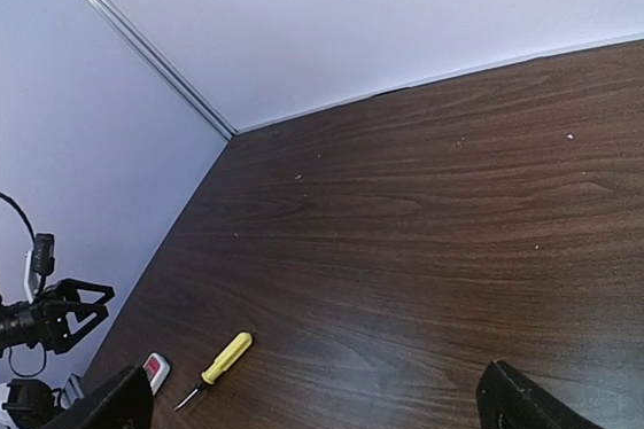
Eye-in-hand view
Q: Please report the left/right offset of the screwdriver @ (241, 342) from the gripper.
A: Probably 8.4 cm left.
Q: How far ahead of your fingertips is the screwdriver @ (241, 342), counting only the way the gripper faces?
A: About 26.1 cm along the axis.
